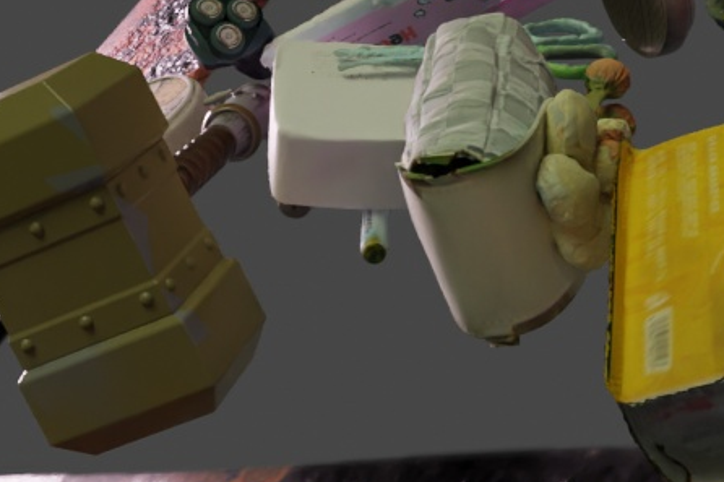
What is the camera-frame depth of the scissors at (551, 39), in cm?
89.3
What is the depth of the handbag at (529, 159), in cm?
76.4
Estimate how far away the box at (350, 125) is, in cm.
88.9
